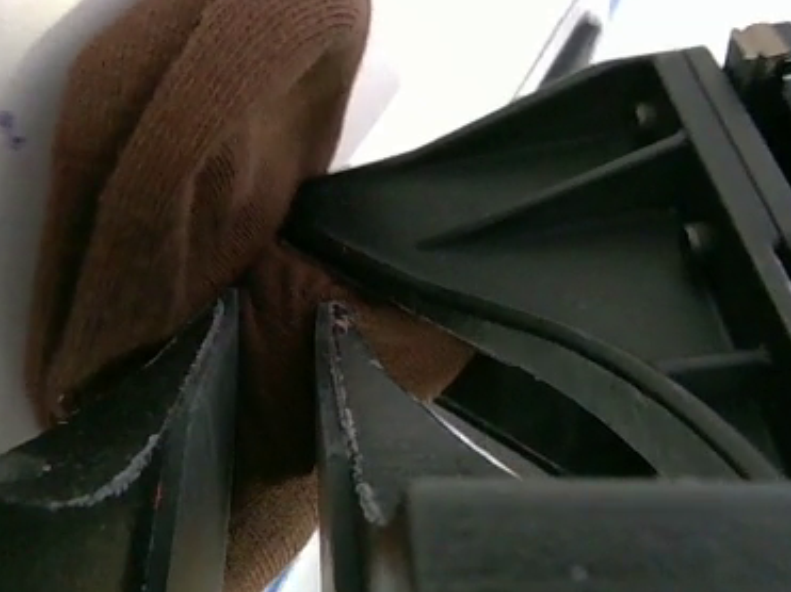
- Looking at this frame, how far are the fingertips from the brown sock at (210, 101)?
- 2 inches
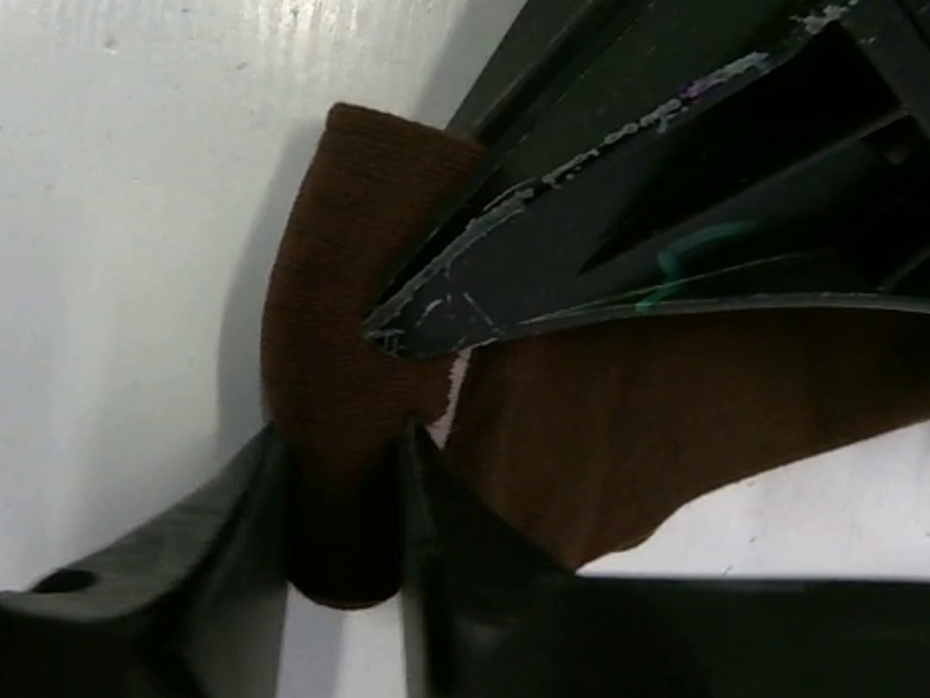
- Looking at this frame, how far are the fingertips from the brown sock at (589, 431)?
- 2 inches
